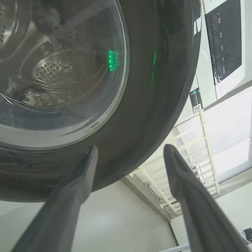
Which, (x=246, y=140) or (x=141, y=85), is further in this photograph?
(x=246, y=140)

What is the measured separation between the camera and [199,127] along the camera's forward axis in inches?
68.00

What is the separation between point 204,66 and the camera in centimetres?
36.2

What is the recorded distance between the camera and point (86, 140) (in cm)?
35.0

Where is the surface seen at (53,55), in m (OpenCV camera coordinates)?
(-0.130, -0.127, 0.316)

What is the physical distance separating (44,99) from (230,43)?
1.315 ft

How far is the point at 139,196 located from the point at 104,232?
3.571 ft

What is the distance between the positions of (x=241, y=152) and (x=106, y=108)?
2.513m

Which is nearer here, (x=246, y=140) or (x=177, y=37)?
(x=177, y=37)

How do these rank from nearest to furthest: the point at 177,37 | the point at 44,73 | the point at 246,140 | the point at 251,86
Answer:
the point at 177,37 < the point at 44,73 < the point at 251,86 < the point at 246,140

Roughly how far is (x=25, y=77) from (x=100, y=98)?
0.148m

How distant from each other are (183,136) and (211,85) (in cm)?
145.7

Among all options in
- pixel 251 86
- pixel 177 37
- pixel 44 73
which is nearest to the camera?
pixel 177 37

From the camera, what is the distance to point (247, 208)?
212.2cm

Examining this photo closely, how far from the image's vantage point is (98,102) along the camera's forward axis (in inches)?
13.46

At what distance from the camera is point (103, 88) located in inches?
13.02

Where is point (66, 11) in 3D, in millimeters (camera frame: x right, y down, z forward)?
(-95, -185, 282)

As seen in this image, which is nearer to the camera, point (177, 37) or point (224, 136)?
point (177, 37)

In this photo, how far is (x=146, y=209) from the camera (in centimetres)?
210.2

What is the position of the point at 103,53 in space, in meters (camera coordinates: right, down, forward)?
(-0.039, -0.127, 0.306)

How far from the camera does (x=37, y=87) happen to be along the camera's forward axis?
0.341 m

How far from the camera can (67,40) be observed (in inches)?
12.01

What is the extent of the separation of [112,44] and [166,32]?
0.300 ft
